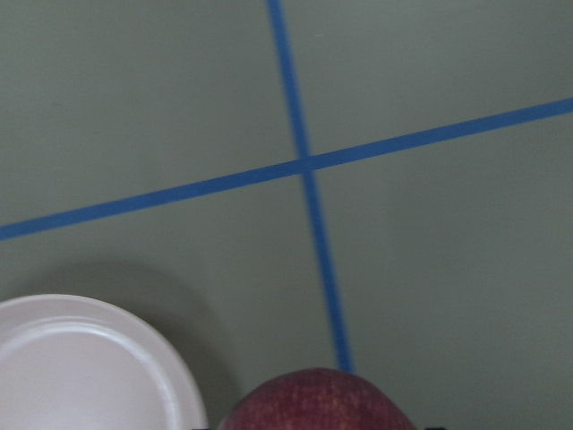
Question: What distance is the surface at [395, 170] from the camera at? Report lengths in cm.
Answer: I'd estimate 29.4 cm.

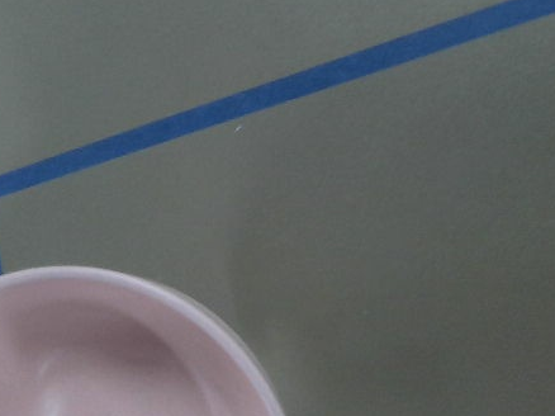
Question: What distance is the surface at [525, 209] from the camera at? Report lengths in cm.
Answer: I'd estimate 21.9 cm.

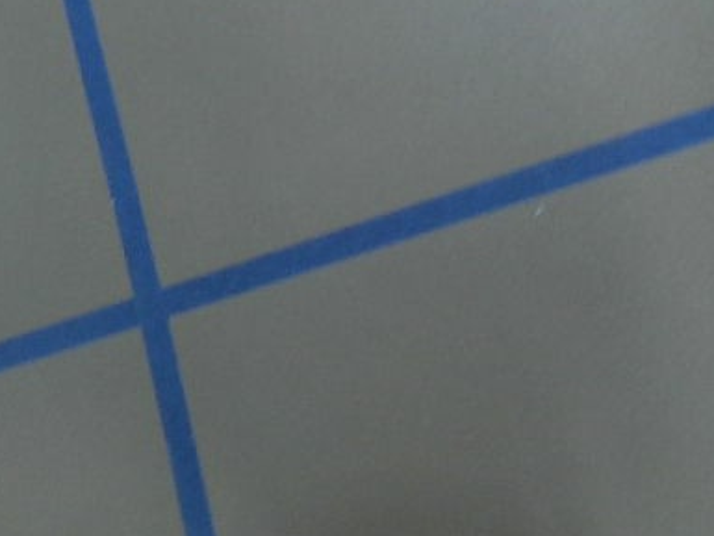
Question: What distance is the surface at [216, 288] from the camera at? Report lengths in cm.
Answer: I'd estimate 28.5 cm.

